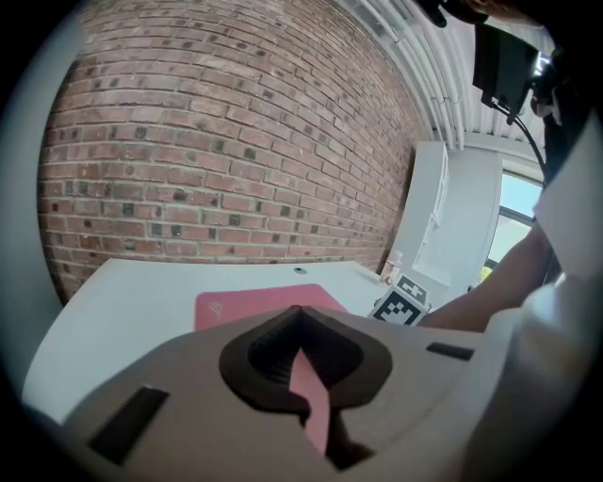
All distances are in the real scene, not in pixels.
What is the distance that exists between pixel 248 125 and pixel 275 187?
241mm

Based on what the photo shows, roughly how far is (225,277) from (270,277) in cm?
15.5

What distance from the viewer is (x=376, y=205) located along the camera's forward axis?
3.091 ft

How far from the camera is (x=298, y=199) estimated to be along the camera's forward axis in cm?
58.7

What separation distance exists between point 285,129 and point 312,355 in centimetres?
61.9

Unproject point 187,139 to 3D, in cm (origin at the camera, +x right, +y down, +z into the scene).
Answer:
(-33.5, -29.9, 30.5)

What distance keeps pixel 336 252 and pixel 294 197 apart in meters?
0.454

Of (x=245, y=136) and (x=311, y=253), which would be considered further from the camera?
(x=311, y=253)

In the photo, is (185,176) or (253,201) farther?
(253,201)

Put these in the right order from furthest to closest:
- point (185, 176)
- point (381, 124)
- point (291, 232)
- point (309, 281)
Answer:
point (381, 124), point (291, 232), point (309, 281), point (185, 176)

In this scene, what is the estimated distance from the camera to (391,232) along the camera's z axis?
125.6 centimetres

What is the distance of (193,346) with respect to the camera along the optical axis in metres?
0.049

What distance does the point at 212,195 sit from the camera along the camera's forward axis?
407mm

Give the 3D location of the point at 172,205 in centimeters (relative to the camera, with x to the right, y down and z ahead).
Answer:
(-39.4, -10.5, 34.7)

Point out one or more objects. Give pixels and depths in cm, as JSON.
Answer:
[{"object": "red brick wall", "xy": [236, 141], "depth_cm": 38.6}]

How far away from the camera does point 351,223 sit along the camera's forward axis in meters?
0.843

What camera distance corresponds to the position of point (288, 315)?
0.305 ft

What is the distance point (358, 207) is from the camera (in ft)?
2.718
